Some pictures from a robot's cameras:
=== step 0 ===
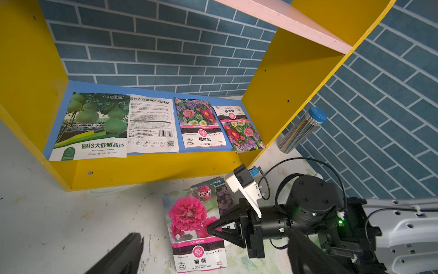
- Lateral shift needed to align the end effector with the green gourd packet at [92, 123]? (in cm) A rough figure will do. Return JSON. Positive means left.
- {"left_cm": 24}
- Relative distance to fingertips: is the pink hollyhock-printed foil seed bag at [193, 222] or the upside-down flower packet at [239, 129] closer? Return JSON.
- {"result": "pink hollyhock-printed foil seed bag"}
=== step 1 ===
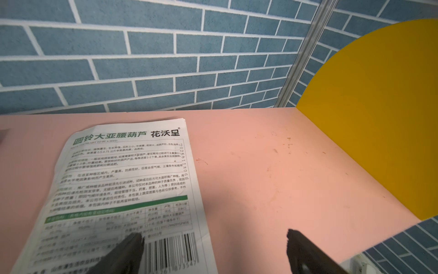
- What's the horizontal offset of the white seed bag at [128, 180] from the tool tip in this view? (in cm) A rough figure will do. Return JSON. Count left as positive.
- {"left_cm": 7}
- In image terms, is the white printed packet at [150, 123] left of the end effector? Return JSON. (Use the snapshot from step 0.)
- {"result": true}
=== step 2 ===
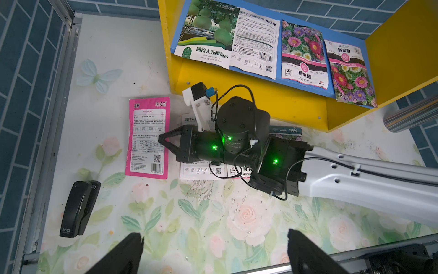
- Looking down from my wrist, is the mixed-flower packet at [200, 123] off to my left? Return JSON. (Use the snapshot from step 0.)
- {"result": true}
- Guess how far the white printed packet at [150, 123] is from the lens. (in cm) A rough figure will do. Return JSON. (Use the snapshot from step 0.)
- {"result_cm": 36}
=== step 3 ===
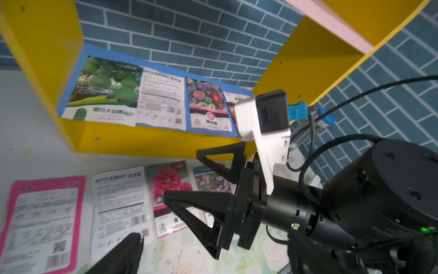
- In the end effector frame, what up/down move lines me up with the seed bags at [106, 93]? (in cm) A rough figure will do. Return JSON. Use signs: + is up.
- {"up_cm": 4}
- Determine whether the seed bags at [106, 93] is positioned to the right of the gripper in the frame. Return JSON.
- {"result": false}
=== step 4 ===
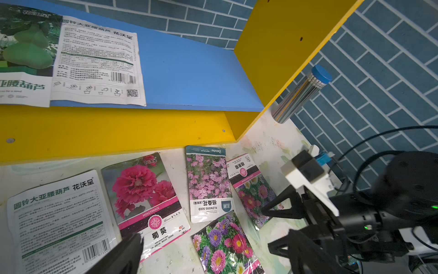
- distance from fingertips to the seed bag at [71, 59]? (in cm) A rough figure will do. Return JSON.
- {"result_cm": 29}
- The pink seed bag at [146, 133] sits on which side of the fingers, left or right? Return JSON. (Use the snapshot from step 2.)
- {"result": "left"}
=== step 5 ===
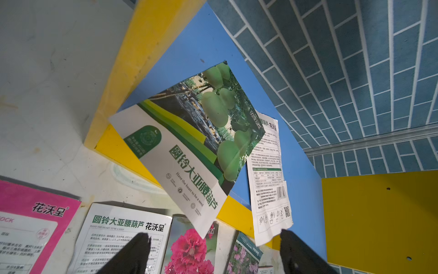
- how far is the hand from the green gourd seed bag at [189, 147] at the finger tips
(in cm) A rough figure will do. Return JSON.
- {"result_cm": 7}
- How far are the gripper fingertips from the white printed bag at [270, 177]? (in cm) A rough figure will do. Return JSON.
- {"result_cm": 16}
